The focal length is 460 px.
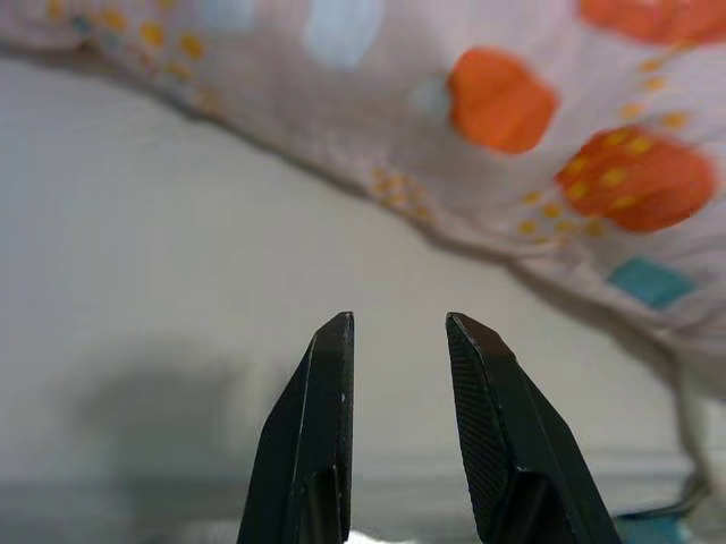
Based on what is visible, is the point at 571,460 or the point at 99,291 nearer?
the point at 571,460

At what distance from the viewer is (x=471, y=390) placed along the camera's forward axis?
8.9cm

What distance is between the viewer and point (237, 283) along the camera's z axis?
29.7 cm

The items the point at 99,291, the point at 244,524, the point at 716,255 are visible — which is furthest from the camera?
the point at 99,291

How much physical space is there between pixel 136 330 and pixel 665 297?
1.036 ft

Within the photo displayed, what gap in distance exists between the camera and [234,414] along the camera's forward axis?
0.27 metres

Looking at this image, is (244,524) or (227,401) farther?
(227,401)

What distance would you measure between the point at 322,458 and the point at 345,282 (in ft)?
0.78

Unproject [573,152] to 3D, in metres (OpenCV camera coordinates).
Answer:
(0.114, -0.061, 0.242)

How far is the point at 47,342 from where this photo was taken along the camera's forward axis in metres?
0.27

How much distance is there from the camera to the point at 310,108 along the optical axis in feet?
0.91

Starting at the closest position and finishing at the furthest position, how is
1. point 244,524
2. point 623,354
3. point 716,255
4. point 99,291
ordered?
point 244,524 < point 716,255 < point 99,291 < point 623,354

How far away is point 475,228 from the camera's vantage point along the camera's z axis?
0.29 metres

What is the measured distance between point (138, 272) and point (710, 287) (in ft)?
1.11

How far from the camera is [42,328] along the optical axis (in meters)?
0.27

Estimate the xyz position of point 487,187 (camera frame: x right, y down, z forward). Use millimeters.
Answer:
(73, -46, 262)

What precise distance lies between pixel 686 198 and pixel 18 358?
380 mm

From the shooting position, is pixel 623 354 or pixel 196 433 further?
pixel 623 354

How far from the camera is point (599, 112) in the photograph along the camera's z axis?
0.23 metres

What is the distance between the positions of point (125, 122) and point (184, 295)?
0.480 ft

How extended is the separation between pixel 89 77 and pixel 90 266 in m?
0.16

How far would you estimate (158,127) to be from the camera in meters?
0.34

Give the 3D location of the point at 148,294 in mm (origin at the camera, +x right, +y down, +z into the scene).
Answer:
(-134, 17, 289)
